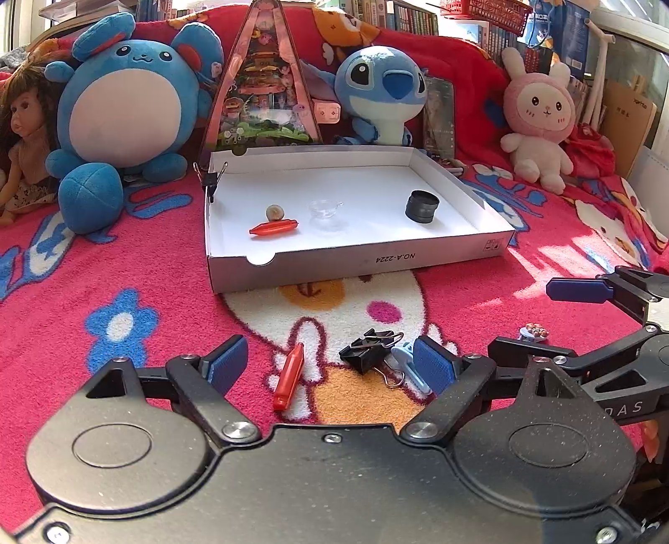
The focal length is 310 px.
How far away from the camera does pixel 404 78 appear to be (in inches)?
14.67

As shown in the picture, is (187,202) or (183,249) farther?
(187,202)

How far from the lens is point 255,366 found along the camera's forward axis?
0.606ft

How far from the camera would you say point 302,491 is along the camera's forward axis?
0.141 feet

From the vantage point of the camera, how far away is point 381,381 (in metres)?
0.187

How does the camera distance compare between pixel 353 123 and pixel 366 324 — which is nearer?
pixel 366 324

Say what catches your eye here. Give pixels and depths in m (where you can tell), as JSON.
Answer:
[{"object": "white shallow box", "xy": [360, 262], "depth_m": 0.246}, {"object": "pale blue clip", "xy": [408, 360]}, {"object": "black binder clip", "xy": [368, 350], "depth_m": 0.187}, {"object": "pink triangular display house", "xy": [268, 84], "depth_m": 0.365}, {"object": "small beaded trinket", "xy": [533, 331], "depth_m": 0.215}, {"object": "small shell", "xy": [275, 212], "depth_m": 0.288}]

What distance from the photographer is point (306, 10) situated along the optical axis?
1.273ft

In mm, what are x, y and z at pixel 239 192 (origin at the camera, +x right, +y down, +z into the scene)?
(-107, -83, 345)

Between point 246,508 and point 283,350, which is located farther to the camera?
point 283,350

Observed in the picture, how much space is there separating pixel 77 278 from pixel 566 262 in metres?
0.542

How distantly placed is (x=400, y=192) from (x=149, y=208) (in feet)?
1.007

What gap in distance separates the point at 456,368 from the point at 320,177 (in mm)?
340

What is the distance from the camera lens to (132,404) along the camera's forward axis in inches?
2.35

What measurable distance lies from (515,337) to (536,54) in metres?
0.712

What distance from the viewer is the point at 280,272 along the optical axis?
22.8 cm

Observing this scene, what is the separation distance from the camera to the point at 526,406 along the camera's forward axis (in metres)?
0.061

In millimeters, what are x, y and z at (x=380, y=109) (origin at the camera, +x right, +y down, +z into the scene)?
(68, -221, 404)
